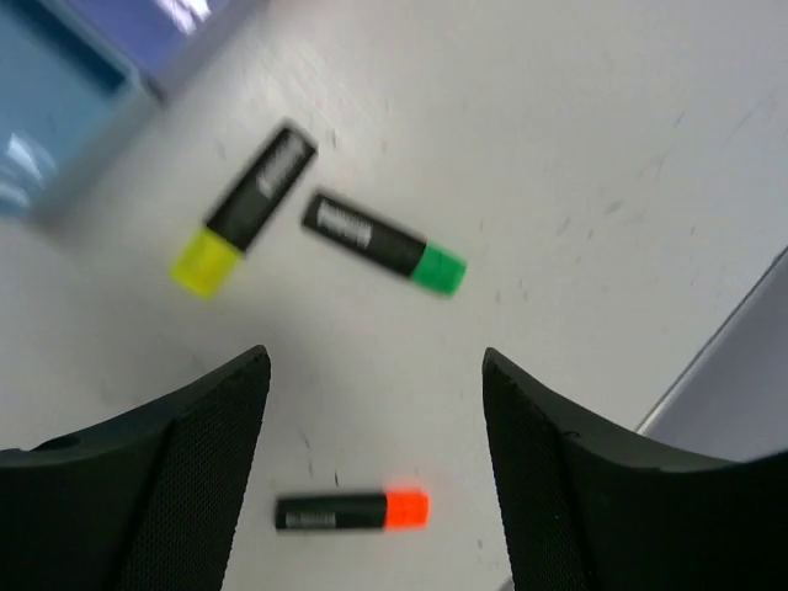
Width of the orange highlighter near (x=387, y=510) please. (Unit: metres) Around 0.02 metres
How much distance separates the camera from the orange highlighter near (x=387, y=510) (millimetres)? Around 334 millimetres
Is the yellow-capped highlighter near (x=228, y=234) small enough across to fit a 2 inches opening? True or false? True
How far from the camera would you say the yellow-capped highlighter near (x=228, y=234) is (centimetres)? Around 26 centimetres
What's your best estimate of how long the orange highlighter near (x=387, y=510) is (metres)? Around 0.11 metres
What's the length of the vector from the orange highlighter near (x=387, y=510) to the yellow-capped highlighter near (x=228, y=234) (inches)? Around 8 inches
